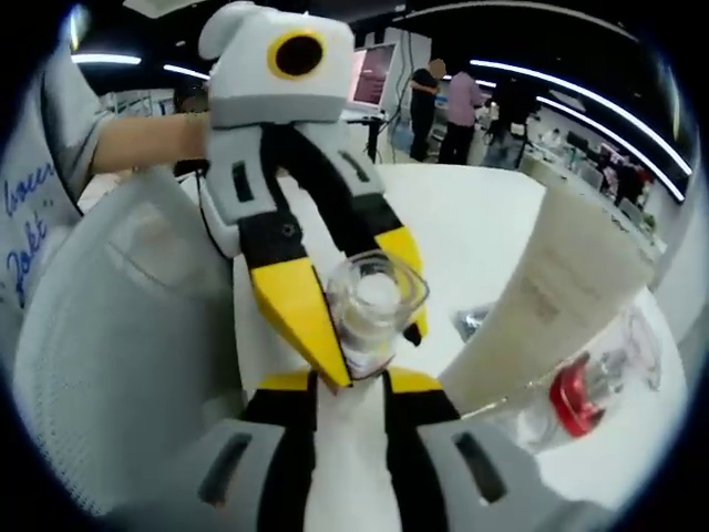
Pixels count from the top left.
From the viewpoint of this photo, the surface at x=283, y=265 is 77 mm away.
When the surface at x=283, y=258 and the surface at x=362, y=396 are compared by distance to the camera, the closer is the surface at x=283, y=258.
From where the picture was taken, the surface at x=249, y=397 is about 163 mm away.
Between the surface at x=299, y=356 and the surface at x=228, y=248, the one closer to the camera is the surface at x=228, y=248.
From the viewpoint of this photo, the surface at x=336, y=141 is 120 mm away.
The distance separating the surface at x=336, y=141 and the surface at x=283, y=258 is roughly 82 mm.
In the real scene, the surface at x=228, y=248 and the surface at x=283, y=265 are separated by 27 mm, point to point.
